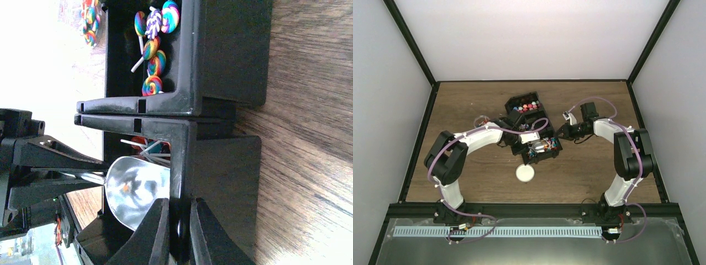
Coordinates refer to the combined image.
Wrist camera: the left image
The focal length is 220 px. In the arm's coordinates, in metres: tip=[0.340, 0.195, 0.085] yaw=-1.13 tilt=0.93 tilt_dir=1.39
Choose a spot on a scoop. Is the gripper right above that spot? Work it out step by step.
Scoop: pixel (138, 192)
Going straight down, the gripper lands at: (222, 198)
Gap right in the image ≈ -0.082 m
Gap up in the image ≈ -0.012 m, after correcting for the viewing angle (in raw pixels, the point is above the landing spot)
Image right, in the arm's axes = (cos(yaw), sin(yaw)) = (cos(-1.13), sin(-1.13)) = (0.427, -0.904)
Image up, in the arm's axes = (-sin(yaw), cos(yaw)) = (0.904, 0.427)
Move = gap right × image right + gap up × image up = -0.082 × (0.427, -0.904) + (-0.012) × (0.904, 0.427) = (-0.046, 0.069) m
New position = tip + move = (0.340, 0.195) + (-0.046, 0.069) = (0.294, 0.264) m
Distance to move = √((-0.046)² + 0.069²) = 0.083 m
Lined up (within 0.02 m)? 0.083 ≥ 0.02, so no
